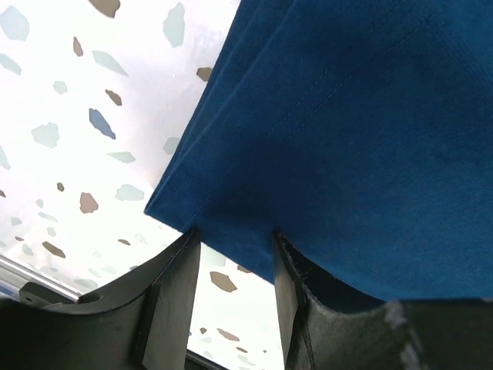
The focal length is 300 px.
**What's the left-right separation from the fingertips to the blue cloth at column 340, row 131?
a: 4.3 centimetres to the right
b: 4.3 centimetres to the left**
a

**In the direction the fingers point, how far is the blue cloth ahead of the jaws?
a: 1.3 centimetres
b: 2.4 centimetres**
a

